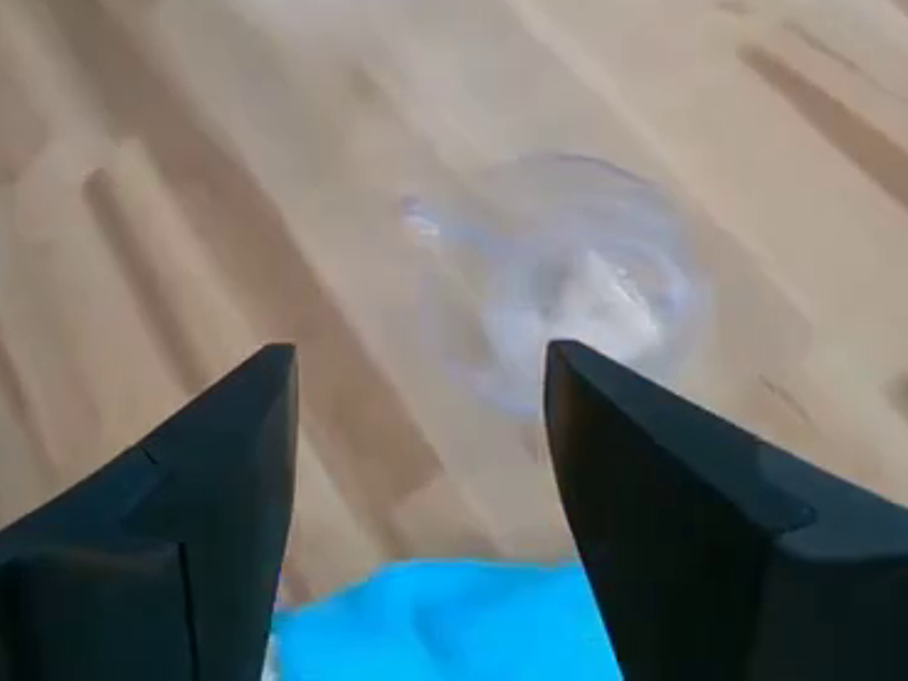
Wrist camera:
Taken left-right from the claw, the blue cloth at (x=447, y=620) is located 18 mm right.
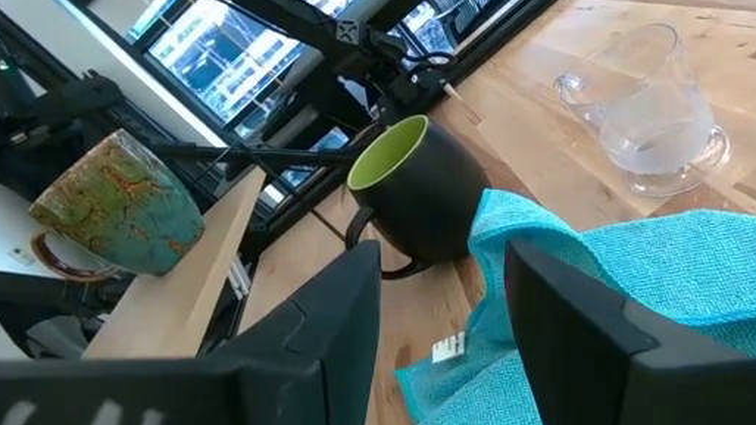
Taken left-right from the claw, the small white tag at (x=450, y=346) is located 21 mm right.
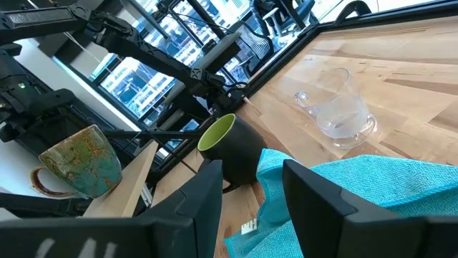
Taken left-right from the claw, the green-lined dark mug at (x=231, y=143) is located 15 mm left.
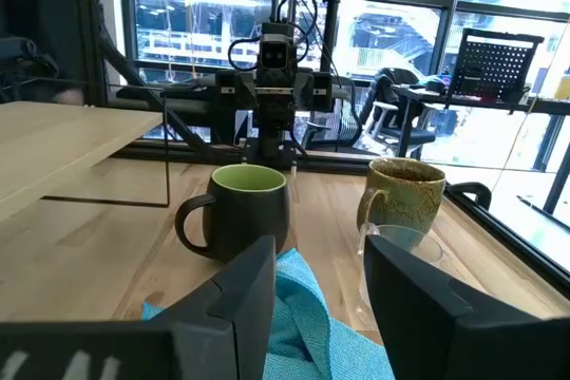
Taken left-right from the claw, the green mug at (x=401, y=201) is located 127 mm right.
